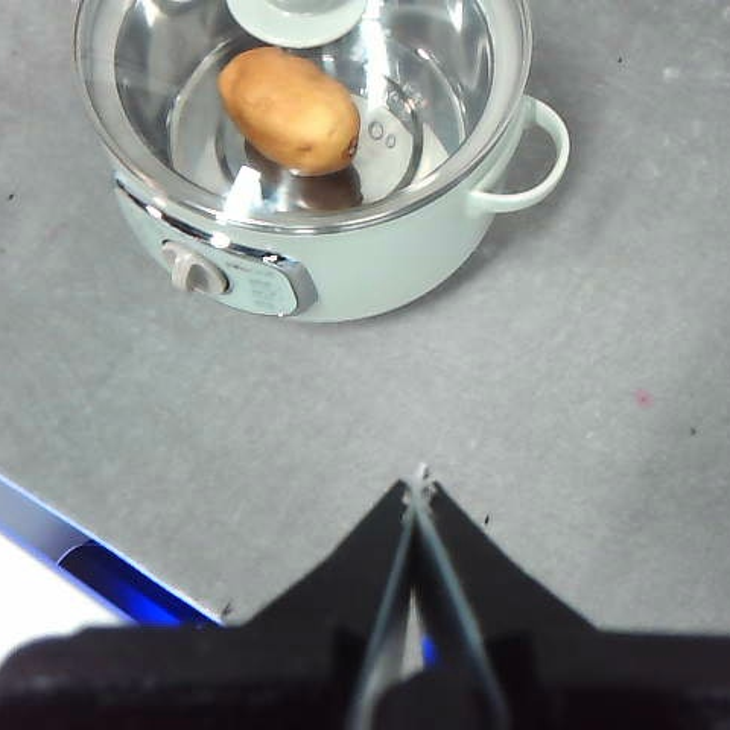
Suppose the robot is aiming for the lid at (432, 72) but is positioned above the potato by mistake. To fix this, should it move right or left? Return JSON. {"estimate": "right"}
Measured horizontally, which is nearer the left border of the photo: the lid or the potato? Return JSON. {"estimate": "the potato"}
